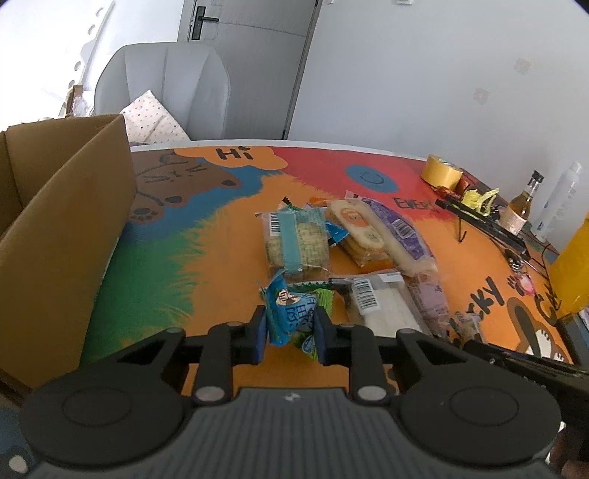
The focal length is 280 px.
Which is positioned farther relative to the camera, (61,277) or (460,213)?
(460,213)

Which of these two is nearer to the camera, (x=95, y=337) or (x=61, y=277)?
(x=61, y=277)

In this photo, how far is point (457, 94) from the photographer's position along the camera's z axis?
76.9 cm

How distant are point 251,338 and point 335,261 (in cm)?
16.3

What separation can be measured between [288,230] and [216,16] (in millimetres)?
1766

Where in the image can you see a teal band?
(292, 240)

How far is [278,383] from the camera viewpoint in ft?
0.51

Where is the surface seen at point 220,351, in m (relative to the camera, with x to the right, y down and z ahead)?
(-0.023, 0.035, 0.080)

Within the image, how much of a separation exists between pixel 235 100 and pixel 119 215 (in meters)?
1.79

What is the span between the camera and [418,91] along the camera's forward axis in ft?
3.04

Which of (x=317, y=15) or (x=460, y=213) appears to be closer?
(x=460, y=213)

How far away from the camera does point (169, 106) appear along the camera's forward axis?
31.99 inches

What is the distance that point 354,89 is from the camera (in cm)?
127.4

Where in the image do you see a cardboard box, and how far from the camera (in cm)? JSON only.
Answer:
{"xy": [60, 236], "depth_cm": 10.1}

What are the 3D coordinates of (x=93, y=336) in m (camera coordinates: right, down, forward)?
(-0.135, 0.064, 0.141)

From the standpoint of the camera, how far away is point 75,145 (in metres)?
0.17

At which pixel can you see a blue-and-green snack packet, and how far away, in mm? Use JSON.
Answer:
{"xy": [292, 314], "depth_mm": 136}

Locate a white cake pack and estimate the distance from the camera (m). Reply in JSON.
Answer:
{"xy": [379, 306], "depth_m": 0.187}

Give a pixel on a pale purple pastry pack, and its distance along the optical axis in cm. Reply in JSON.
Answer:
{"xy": [429, 299], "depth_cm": 19.9}

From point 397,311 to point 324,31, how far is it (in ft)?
6.10

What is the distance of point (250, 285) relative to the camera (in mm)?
212

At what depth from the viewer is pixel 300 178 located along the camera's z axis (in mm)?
374

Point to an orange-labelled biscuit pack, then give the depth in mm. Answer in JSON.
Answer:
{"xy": [359, 229], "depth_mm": 262}
